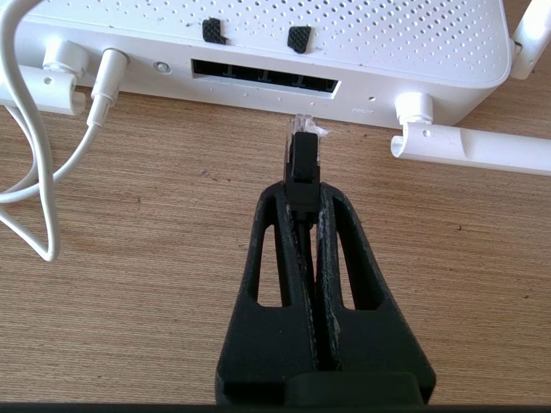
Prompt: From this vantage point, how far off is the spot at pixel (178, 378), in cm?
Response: approx. 12.2 centimetres

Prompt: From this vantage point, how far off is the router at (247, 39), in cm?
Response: approx. 12.9 centimetres

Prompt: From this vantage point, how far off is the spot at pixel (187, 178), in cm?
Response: approx. 14.6 centimetres

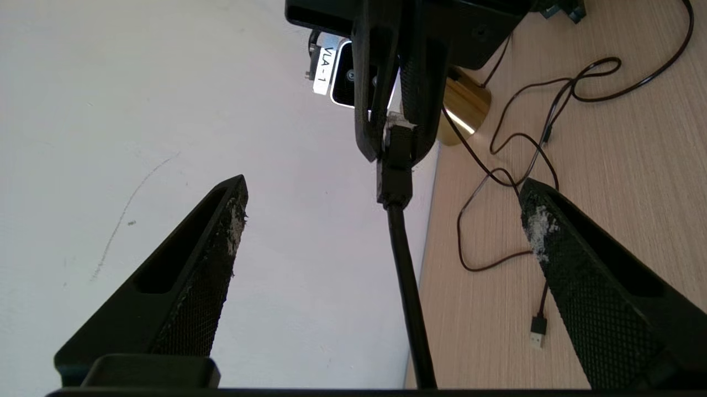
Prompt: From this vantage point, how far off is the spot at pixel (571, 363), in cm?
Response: approx. 31.5 centimetres

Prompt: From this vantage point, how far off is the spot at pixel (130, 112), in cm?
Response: approx. 38.8 centimetres

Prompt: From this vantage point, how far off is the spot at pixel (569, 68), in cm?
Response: approx. 48.1 centimetres

